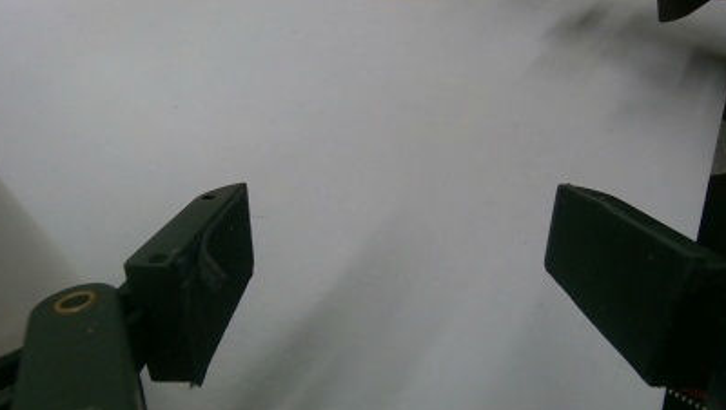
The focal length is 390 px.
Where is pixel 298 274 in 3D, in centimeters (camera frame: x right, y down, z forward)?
(-2.5, 2.7, 15.4)

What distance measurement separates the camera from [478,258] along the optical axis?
0.171 metres

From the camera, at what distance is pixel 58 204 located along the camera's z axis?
155 mm

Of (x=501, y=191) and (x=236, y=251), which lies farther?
(x=501, y=191)

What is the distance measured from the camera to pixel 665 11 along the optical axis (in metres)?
0.219

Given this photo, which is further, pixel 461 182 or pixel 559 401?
pixel 461 182

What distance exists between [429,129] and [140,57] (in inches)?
6.45

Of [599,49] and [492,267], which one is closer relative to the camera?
[492,267]

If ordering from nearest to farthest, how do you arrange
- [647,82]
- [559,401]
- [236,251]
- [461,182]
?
[236,251] < [559,401] < [461,182] < [647,82]

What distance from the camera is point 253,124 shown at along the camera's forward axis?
7.73 inches

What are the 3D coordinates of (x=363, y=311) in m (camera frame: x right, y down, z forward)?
(0.000, 0.040, 0.149)

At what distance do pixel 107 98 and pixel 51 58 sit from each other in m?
0.046

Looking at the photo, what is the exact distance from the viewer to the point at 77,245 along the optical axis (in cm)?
14.6

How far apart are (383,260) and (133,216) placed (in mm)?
103

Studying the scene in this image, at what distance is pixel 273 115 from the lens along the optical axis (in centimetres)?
20.2

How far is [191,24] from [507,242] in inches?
8.67

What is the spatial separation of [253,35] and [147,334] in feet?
0.712

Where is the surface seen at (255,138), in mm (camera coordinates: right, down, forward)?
(-53, -32, 191)

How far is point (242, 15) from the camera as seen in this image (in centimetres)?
25.0

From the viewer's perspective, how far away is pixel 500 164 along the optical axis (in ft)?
0.676

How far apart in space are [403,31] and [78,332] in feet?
0.861

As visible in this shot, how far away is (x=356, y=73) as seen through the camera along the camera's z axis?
23.2cm

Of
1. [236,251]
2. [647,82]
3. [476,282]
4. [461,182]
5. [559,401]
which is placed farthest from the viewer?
[647,82]
